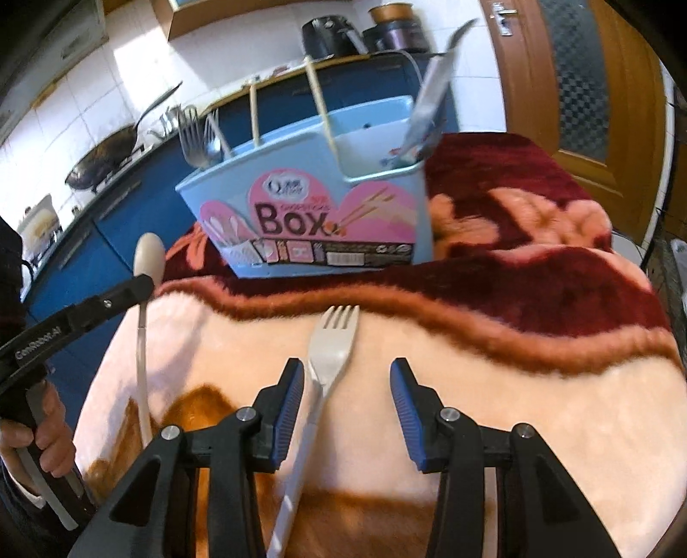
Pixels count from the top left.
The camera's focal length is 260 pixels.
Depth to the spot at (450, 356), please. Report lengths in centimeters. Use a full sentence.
In this image, the depth of the spot at (450, 356) is roughly 12.7cm.
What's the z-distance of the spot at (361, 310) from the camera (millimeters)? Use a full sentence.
The spot at (361, 310) is at a depth of 166mm.
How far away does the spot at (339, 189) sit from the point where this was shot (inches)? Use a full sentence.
The camera sees the spot at (339, 189) at a depth of 5.8in.
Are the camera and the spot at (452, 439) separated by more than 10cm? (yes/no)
no
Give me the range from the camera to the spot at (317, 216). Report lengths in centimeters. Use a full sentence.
The camera sees the spot at (317, 216) at a depth of 16.4cm.
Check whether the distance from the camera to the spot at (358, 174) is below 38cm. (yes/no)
yes
